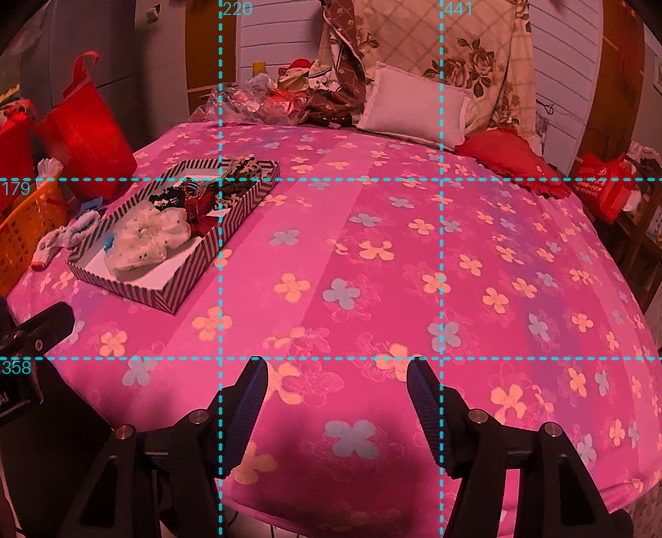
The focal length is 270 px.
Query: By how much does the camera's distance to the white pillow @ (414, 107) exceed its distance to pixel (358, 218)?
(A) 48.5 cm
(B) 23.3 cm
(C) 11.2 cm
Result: (A) 48.5 cm
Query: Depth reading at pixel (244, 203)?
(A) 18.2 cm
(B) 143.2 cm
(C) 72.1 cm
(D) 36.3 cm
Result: (D) 36.3 cm
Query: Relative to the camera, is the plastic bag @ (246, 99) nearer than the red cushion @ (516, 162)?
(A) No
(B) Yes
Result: (A) No
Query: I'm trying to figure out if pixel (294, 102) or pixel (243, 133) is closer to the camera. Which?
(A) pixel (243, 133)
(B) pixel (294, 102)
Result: (A) pixel (243, 133)
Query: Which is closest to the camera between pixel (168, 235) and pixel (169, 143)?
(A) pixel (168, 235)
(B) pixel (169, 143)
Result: (A) pixel (168, 235)
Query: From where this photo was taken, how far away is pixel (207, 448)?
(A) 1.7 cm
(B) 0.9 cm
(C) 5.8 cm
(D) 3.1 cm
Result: (C) 5.8 cm
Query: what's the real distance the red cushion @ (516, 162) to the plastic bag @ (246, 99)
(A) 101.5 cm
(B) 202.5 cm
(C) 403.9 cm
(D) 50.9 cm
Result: (A) 101.5 cm
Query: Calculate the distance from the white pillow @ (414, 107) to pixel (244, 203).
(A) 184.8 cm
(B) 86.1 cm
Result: (B) 86.1 cm
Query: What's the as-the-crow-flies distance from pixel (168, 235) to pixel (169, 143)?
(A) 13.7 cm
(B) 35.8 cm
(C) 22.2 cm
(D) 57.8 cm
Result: (D) 57.8 cm
